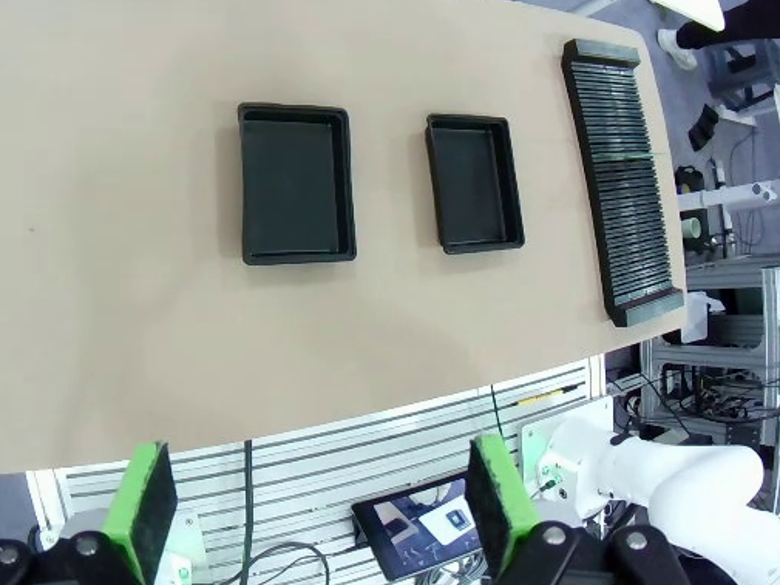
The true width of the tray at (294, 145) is 129 mm.
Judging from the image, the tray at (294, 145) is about 190 mm long.
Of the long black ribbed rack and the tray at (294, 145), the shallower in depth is the tray.
